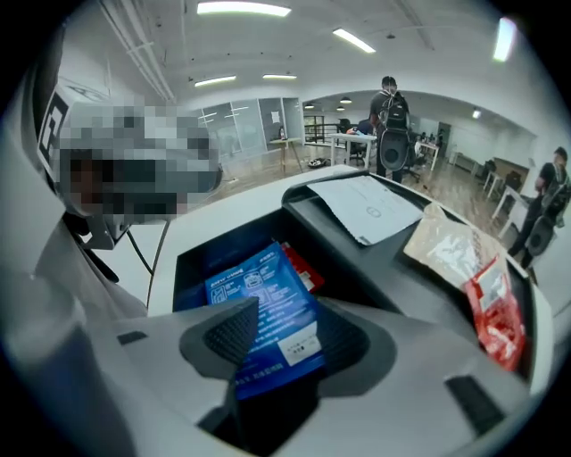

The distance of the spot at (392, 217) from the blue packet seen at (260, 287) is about 137mm.
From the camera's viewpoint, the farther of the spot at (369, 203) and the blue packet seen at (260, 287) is the blue packet seen at (260, 287).
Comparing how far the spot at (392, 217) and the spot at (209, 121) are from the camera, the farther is the spot at (209, 121).
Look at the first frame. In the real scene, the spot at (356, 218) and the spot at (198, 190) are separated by 121mm, point to point.
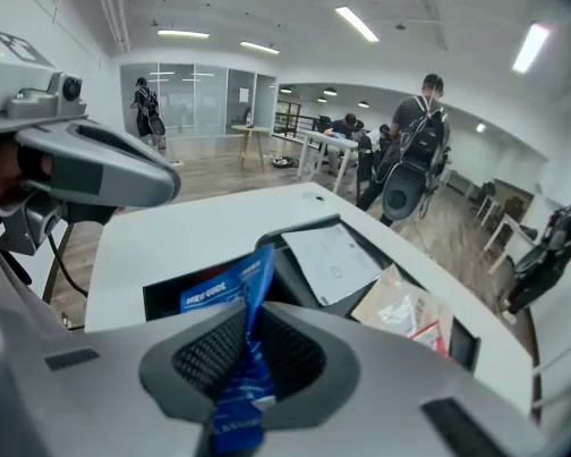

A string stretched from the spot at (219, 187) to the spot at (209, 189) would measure 143mm.
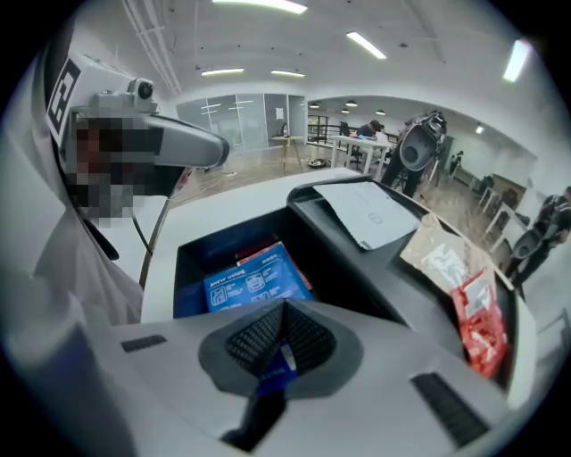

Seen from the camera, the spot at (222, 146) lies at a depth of 83mm.
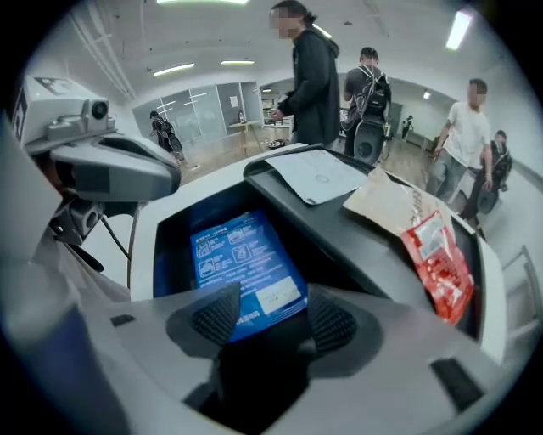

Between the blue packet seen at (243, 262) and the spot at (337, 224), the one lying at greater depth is the blue packet seen at (243, 262).
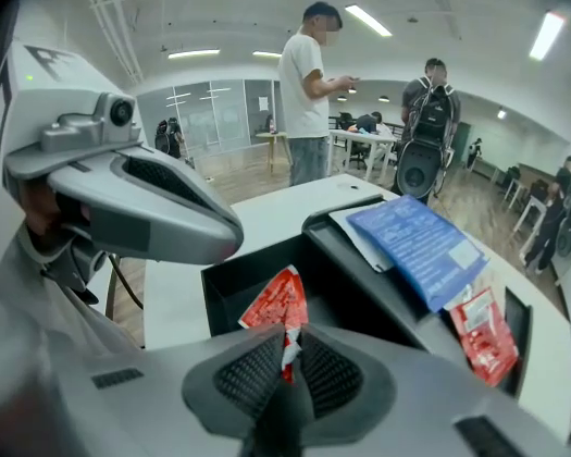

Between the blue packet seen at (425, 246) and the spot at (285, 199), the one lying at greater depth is the spot at (285, 199).
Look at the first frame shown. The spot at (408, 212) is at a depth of 98mm.
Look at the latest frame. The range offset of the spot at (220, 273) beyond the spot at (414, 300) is 63mm.
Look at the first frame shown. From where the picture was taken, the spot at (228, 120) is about 3525mm away.
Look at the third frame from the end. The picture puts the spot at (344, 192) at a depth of 128mm.
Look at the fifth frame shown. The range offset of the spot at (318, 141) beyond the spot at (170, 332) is 768mm.
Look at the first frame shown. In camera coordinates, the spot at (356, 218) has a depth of 96mm.
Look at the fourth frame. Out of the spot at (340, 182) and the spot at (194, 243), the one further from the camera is the spot at (194, 243).
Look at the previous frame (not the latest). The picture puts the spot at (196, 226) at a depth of 140mm.
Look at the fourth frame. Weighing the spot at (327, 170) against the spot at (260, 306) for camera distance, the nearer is the spot at (260, 306).
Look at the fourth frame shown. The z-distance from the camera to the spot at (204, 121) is 3434mm.
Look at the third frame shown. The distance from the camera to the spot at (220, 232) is 125mm.
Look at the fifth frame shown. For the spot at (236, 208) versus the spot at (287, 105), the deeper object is the spot at (287, 105).
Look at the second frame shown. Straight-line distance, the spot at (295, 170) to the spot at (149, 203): 3144mm.
